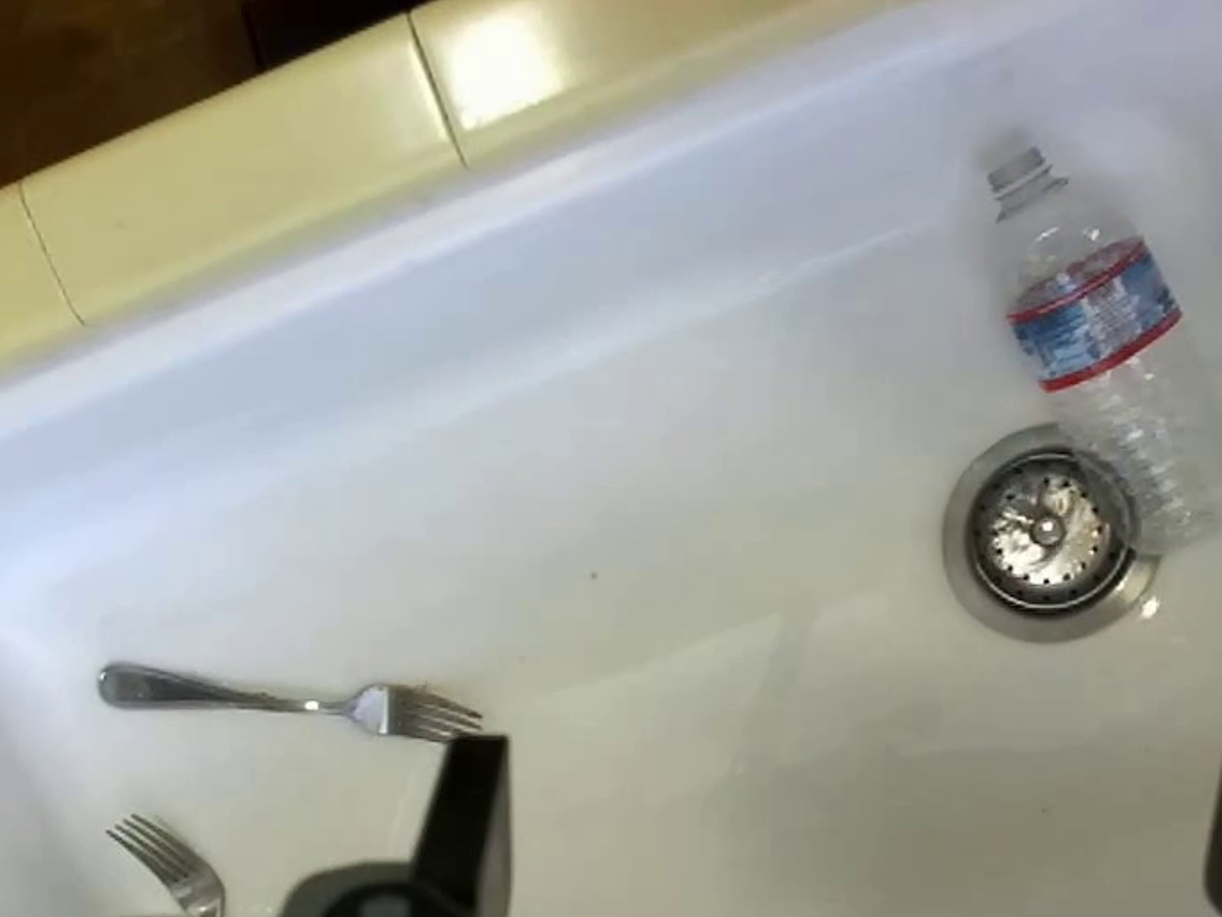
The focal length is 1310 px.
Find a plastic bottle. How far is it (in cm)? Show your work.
Pixel: (1103, 335)
Edge pixels: (1006, 140), (1204, 537)
Apparent span = √((1204 − 1006)² + (537 − 140)²) = 444 px
Physical span ≈ 21.1 cm
Distance = focal length × physical span ÷ apparent span = 1310 × 21.1 ÷ 444 = 62.3 cm
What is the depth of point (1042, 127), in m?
0.593
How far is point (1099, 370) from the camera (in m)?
0.597
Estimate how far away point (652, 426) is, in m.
0.665
